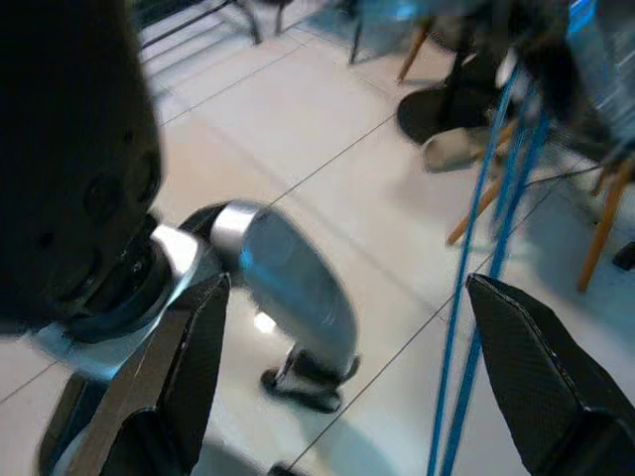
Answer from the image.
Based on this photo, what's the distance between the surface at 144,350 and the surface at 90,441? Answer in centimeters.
1.9 centimetres.
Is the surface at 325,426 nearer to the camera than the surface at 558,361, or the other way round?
The surface at 558,361.
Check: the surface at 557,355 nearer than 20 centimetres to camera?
Yes.
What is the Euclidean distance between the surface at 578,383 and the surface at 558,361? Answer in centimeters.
0.5 centimetres.
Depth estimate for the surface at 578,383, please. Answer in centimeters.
7.0 centimetres.
